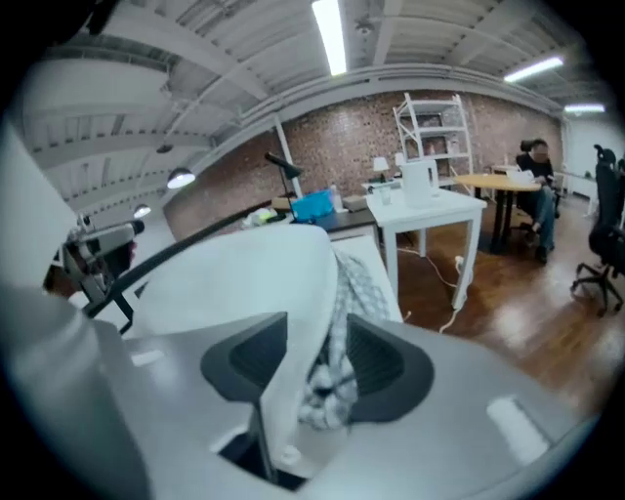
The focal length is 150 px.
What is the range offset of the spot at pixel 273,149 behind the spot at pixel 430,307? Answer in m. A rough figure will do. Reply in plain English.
How much farther the spot at pixel 273,149 is than the spot at pixel 430,307 from the camera: 1.8 meters.
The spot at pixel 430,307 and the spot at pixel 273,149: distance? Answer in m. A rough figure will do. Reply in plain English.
Going straight from the spot at pixel 430,307 to the spot at pixel 273,149 covers 3.5 meters.
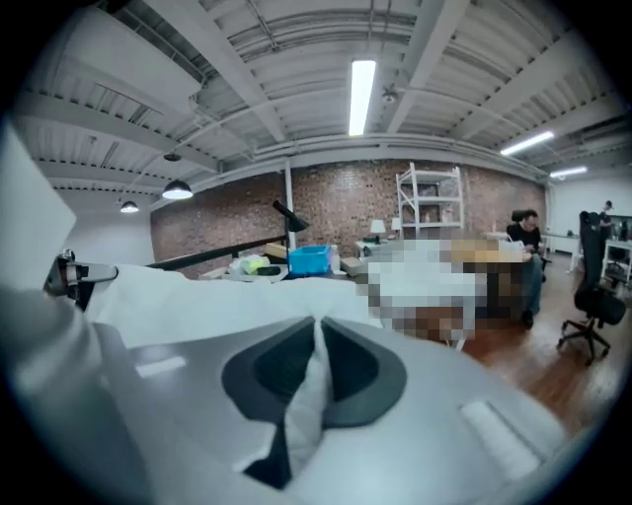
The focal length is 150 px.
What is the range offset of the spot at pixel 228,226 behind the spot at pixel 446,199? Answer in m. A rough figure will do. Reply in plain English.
How much farther the spot at pixel 228,226 is than the spot at pixel 446,199 from the camera: 1.3 meters.
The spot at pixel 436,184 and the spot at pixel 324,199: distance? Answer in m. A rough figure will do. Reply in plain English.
Going straight from the spot at pixel 436,184 to the spot at pixel 324,199 covers 2.4 meters.
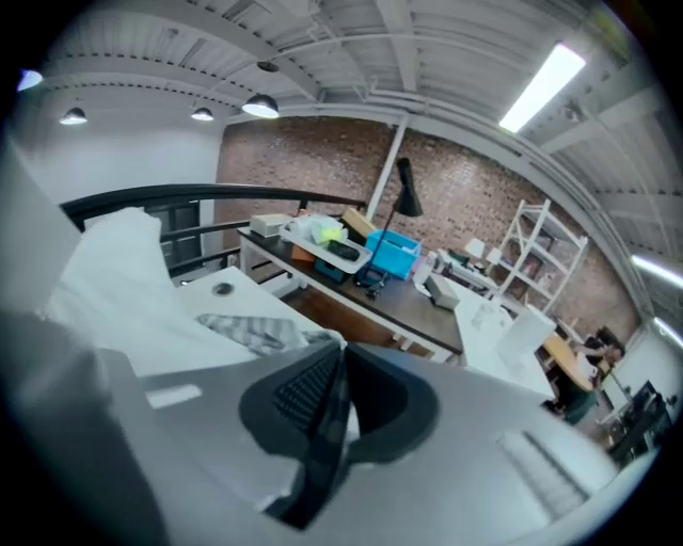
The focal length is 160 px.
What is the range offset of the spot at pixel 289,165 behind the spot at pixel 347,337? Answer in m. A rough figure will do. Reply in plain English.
How much farther the spot at pixel 289,165 is than the spot at pixel 347,337 from the camera: 1.8 meters.
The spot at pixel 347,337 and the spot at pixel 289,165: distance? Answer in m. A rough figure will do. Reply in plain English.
Going straight from the spot at pixel 347,337 to the spot at pixel 289,165 covers 3.6 meters.
